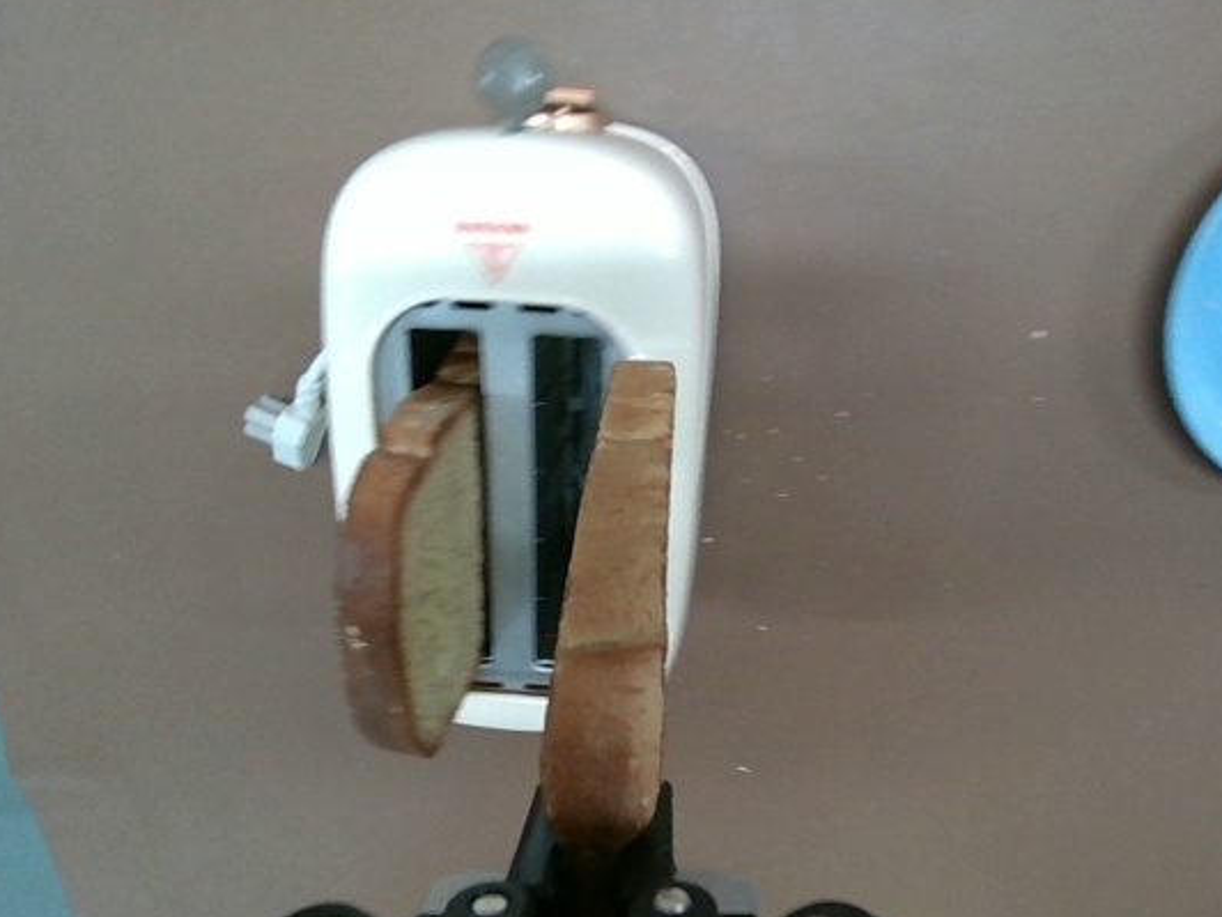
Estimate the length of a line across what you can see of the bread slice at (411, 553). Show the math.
Actual span ≈ 11.0 cm
Edge pixels: (411, 394), (411, 750)
Span in the image = 750 - 394 = 356 px
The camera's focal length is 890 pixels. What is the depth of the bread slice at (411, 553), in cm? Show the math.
Distance from the camera = focal length · actual span / span in the image = 890 · 11.0 / 356 = 27.5 cm
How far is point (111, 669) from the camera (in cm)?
55.0
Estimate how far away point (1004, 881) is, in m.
0.58
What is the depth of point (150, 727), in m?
0.57
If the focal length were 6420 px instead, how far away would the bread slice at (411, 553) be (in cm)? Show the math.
Distance from the camera = focal length · actual span / span in the image = 6420 · 11.0 / 356 = 198.4 cm
